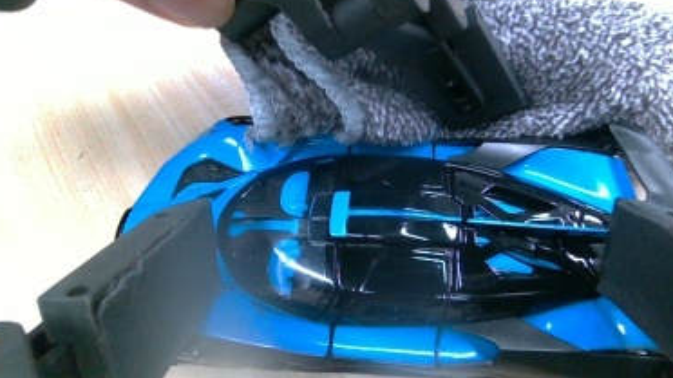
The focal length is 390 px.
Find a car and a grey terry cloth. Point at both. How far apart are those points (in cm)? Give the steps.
Car: pixel (411, 255), depth ≈ 8.9 cm
Grey terry cloth: pixel (616, 62), depth ≈ 10.3 cm
Gap in the image plane ≈ 7.4 cm
Depth gap = 10.3 − 8.9 = 1.4 cm
Distance = √(gap in the image plane² + depth gap²) = √(7.4² + 1.4²) = 7.5 cm
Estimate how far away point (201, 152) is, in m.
0.113
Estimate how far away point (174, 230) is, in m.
0.069
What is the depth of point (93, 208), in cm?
12.8
